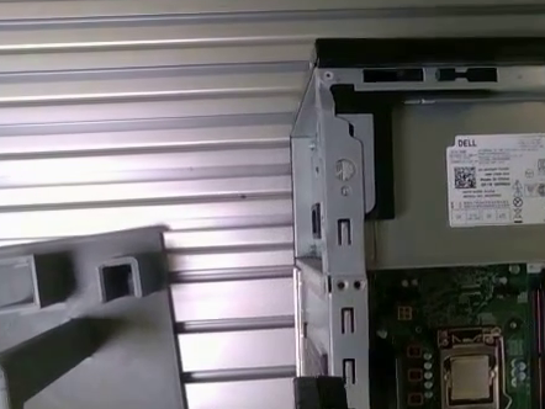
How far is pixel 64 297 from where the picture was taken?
363 millimetres

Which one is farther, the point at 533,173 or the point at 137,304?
the point at 137,304

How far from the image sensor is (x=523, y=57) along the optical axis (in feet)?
0.72

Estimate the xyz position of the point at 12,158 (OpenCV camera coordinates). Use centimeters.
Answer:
(-19.8, -3.5, 37.6)

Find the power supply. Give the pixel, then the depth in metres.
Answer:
[499, 192], 0.227 metres

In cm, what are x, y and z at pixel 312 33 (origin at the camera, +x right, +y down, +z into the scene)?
(3.1, -13.1, 38.6)

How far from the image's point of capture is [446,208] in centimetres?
22.6

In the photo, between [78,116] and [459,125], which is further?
[78,116]

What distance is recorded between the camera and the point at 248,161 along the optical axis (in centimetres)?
38.0

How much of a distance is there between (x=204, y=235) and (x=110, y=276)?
0.248ft

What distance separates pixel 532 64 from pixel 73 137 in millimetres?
311

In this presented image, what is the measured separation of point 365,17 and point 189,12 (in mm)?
136

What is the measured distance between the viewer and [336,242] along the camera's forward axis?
20.8 cm

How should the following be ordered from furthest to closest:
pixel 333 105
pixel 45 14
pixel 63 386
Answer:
1. pixel 45 14
2. pixel 63 386
3. pixel 333 105

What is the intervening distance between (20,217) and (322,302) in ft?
0.88

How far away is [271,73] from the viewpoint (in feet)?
1.26

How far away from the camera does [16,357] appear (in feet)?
0.81

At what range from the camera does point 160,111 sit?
14.97 inches

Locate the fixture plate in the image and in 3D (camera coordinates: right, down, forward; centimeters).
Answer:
[142,365], at (-9.9, 12.3, 36.4)
